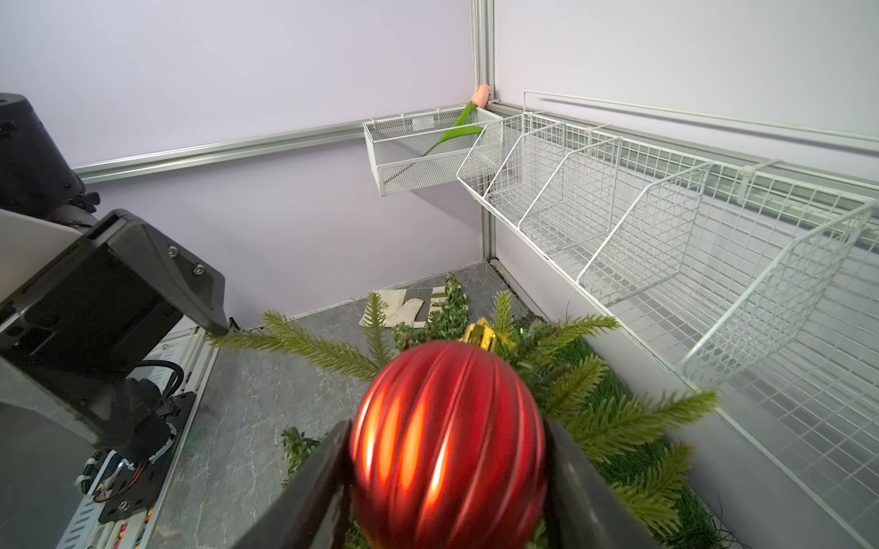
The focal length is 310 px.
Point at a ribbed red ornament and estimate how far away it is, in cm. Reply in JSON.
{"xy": [447, 433], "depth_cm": 6.8}
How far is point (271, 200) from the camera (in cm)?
68.2
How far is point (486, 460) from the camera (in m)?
0.07
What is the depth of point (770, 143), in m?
0.26
